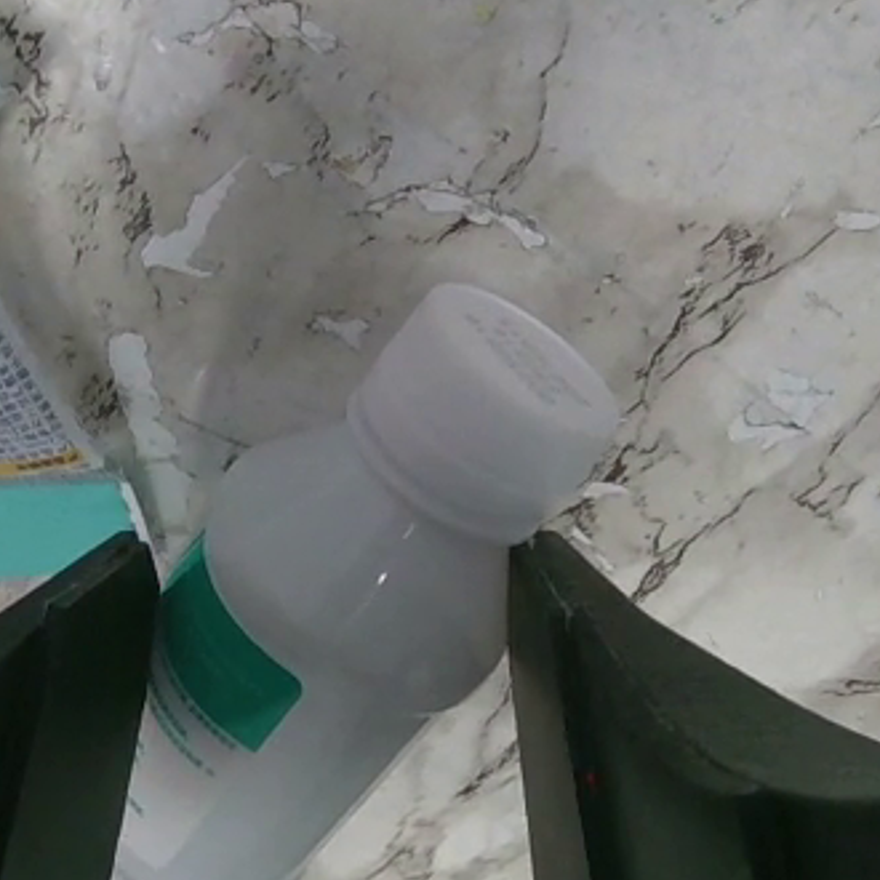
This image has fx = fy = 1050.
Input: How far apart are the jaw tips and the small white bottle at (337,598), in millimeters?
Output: 32
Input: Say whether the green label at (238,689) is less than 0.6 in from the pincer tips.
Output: no
